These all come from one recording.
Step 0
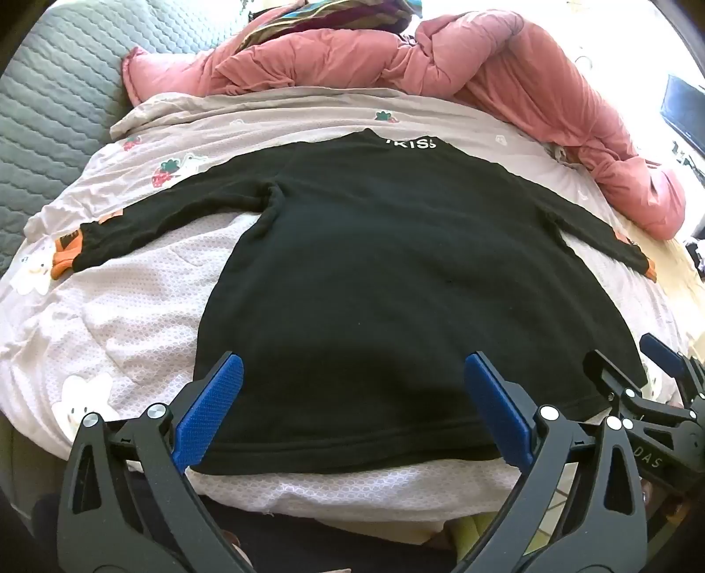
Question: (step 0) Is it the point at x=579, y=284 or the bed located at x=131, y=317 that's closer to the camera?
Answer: the bed located at x=131, y=317

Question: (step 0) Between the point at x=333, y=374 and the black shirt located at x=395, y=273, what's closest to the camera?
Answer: the point at x=333, y=374

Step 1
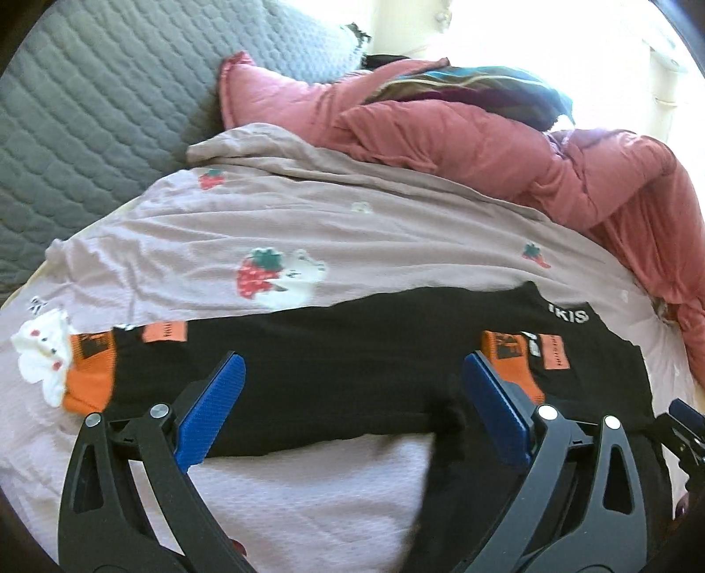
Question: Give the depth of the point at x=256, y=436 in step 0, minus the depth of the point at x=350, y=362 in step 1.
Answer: -7.5 centimetres

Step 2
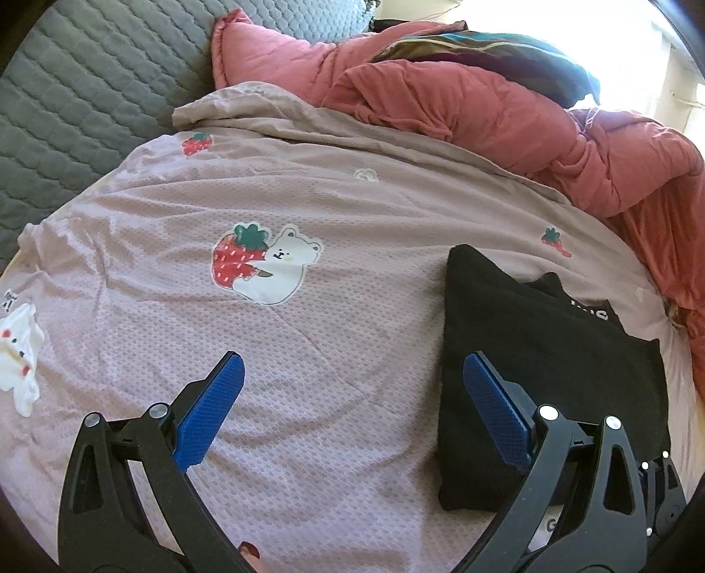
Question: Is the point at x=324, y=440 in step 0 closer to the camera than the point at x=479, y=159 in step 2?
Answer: yes

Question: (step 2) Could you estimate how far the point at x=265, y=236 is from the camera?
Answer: 23.9 centimetres

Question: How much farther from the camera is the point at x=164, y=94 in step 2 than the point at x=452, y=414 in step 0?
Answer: 19.3 centimetres

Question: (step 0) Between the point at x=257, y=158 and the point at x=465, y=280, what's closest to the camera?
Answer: the point at x=465, y=280

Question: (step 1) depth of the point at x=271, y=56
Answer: 61.0 centimetres

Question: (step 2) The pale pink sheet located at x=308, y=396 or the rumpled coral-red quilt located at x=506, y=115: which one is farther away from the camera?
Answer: the rumpled coral-red quilt

